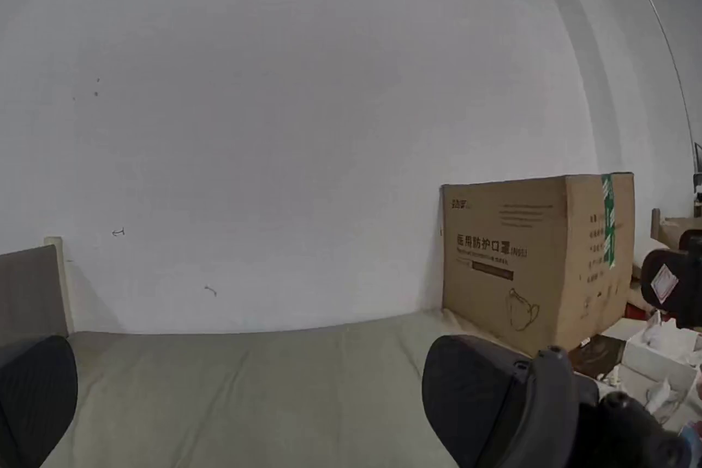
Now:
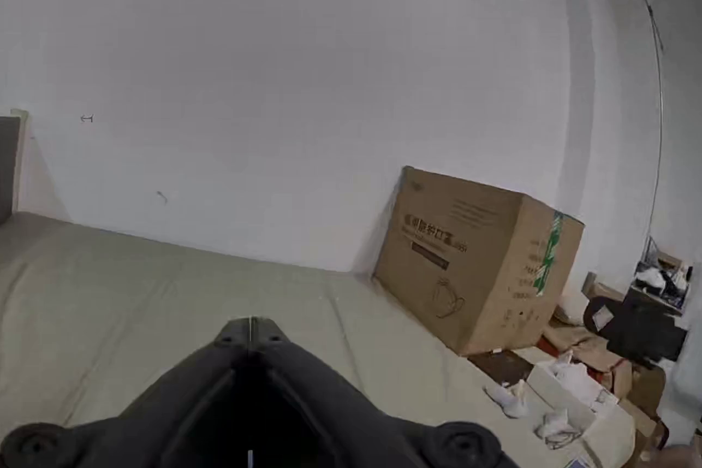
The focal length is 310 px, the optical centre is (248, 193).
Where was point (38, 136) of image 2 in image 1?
[76, 259]
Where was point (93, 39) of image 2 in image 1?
[104, 155]
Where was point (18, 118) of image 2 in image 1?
[53, 245]
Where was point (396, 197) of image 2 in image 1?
[442, 219]
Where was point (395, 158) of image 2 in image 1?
[428, 180]
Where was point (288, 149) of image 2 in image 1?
[321, 209]
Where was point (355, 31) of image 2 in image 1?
[348, 70]
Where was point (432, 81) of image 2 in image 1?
[439, 90]
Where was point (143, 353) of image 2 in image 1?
[218, 455]
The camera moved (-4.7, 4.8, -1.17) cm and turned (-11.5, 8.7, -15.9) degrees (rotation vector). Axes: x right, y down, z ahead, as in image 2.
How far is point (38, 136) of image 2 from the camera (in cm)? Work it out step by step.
In image 1: (76, 259)
Lens distortion: too large to triangulate
Depth by eye ~ 98.3 cm
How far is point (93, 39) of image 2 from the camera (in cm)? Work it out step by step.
In image 1: (104, 155)
Lens distortion: too large to triangulate
Depth by eye ~ 94.6 cm
